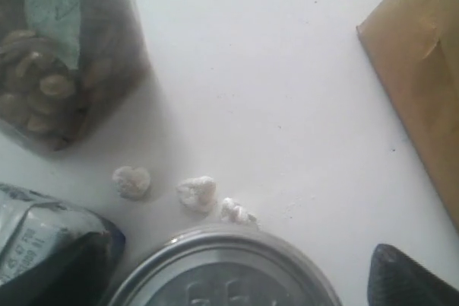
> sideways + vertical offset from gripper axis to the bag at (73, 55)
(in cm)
Left 8.4 cm, then up 5.8 cm.
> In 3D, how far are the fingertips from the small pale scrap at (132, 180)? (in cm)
~12.0 cm.
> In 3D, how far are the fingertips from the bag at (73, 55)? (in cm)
~14.2 cm.
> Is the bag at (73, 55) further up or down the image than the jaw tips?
Up.
